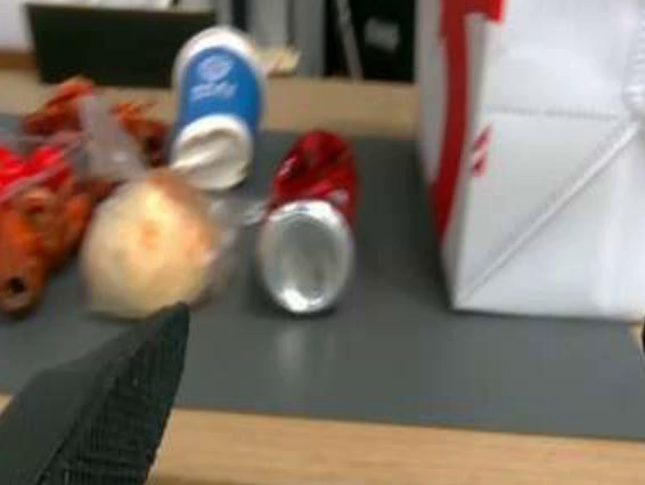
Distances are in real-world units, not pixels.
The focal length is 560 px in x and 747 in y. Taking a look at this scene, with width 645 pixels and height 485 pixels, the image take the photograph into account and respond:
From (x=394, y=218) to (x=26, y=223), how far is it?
26.8 cm

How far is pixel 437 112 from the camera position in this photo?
391 mm

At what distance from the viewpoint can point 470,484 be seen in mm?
230

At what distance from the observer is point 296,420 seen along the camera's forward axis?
0.27m

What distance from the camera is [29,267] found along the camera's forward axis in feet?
1.09

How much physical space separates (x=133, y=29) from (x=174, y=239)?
1.666 ft

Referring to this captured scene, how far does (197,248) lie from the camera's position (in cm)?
34.0

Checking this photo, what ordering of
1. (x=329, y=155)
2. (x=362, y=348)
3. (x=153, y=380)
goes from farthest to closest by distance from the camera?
(x=329, y=155) > (x=362, y=348) > (x=153, y=380)

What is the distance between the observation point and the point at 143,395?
0.10 m

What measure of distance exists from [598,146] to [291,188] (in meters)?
0.20

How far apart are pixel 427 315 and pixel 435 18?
15.5cm

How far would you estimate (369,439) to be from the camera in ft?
0.83

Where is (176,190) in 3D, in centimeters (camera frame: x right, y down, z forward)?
(-8.9, -2.3, 35.2)

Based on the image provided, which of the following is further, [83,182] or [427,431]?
[83,182]

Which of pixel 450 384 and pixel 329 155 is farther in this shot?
pixel 329 155

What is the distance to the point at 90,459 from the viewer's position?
8.3 cm

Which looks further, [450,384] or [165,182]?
[165,182]

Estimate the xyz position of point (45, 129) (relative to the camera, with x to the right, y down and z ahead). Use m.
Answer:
(-0.271, -0.082, 0.573)

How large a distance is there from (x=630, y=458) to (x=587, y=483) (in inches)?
1.14

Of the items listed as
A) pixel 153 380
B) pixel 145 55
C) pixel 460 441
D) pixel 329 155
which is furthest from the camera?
pixel 145 55

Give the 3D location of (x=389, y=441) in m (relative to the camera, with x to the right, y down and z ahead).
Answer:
(0.031, 0.069, 0.252)

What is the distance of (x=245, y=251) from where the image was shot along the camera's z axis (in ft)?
1.34

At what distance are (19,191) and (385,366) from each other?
10.89 inches
